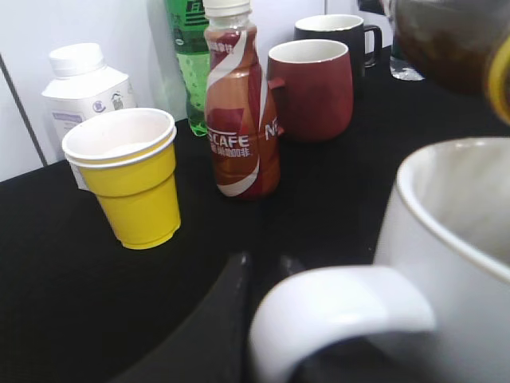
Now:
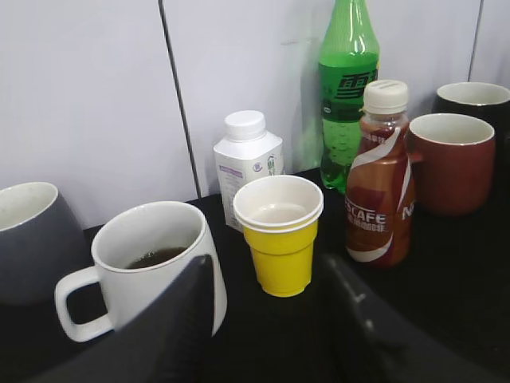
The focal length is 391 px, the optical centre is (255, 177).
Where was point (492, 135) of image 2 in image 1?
[346, 51]
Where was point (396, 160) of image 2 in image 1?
[249, 71]
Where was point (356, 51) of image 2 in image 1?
out of view
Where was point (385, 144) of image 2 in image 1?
[234, 52]
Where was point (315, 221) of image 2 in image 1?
[169, 147]
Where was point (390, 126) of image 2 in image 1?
[236, 30]
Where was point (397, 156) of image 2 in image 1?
[249, 67]
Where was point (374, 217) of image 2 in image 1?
[236, 140]
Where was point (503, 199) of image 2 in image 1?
[366, 119]
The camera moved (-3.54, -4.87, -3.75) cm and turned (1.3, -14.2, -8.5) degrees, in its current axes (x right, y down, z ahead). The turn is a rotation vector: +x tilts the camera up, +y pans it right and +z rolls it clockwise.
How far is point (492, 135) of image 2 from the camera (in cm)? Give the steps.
Match in image 1: (346, 51)
Lens distortion: small
With the camera's turn undone = (346, 51) rotated by (-1.3, 14.2, 8.5) degrees = (475, 72)
Disparity in y = 72 - 135 = -63 px
Pixels from centre = 72 - 177 = -105 px
Depth = (focal length × move down - pixels from centre × move ahead) / disparity = (391 × (-4.87) - (-105) × (-3.75)) / (-63) = (-1904.17 - 393.75) / (-63) = -2297.92 / (-63) = 36.5 cm
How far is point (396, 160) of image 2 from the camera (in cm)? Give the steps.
Match in image 1: (249, 71)
Lens distortion: small
With the camera's turn undone = (249, 71) rotated by (-1.3, 14.2, 8.5) degrees = (363, 85)
Disparity in y = 85 - 160 = -75 px
Pixels from centre = 85 - 177 = -92 px
Depth = (focal length × move down - pixels from centre × move ahead) / disparity = (391 × (-4.87) - (-92) × (-3.75)) / (-75) = (-1904.17 - 345) / (-75) = -2249.17 / (-75) = 30.0 cm
